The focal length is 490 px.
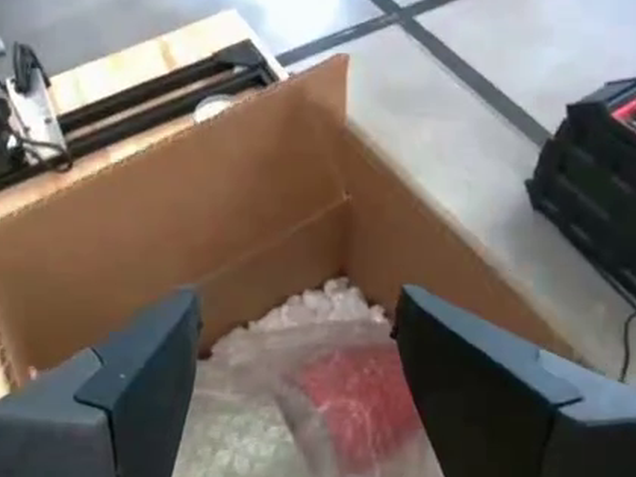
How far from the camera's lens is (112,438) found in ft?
0.187

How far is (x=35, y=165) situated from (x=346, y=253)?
418 mm

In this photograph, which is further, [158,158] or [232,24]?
[232,24]

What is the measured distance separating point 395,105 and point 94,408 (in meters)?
1.678

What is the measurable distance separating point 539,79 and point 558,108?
14.0cm

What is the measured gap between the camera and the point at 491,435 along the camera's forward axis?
0.075 meters

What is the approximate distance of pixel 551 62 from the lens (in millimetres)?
1737

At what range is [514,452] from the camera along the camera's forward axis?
69 mm

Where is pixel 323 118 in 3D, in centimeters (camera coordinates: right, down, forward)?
(0.3, -7.7, 31.8)

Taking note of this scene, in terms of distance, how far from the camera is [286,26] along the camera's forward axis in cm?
191.9

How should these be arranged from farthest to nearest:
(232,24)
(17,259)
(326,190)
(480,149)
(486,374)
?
(480,149) > (232,24) > (326,190) > (17,259) > (486,374)

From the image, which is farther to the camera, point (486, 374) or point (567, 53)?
point (567, 53)

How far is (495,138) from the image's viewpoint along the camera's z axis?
155.5 cm

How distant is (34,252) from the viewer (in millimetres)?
260

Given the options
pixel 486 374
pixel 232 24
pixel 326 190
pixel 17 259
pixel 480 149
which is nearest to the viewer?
pixel 486 374

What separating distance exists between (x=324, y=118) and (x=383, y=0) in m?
1.890

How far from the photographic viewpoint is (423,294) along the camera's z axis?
103mm

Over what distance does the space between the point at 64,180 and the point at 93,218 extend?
37.0cm

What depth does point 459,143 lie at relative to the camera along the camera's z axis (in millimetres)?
1549

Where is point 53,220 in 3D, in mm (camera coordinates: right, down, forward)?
(-145, -10, 255)

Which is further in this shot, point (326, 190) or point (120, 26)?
point (120, 26)

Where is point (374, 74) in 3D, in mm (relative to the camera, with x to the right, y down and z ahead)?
(193, -571, 1731)
